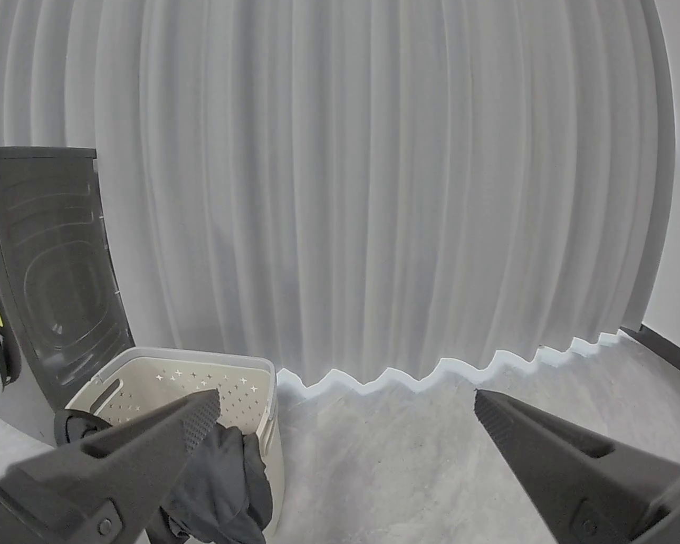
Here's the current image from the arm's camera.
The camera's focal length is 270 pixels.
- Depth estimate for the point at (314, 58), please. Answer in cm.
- Looking through the camera, the point at (314, 58) is about 59.0 centimetres away.
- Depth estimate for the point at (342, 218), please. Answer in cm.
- Looking through the camera, the point at (342, 218) is about 78.7 centimetres away.
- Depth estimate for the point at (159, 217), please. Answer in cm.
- Looking through the camera, the point at (159, 217) is about 69.4 centimetres away.
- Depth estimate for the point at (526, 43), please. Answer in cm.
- Looking through the camera, the point at (526, 43) is about 55.7 centimetres away.
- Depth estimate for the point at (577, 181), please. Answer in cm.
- Looking through the camera, the point at (577, 181) is about 73.0 centimetres away.
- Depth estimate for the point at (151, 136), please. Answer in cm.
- Looking through the camera, the point at (151, 136) is about 61.3 centimetres away.
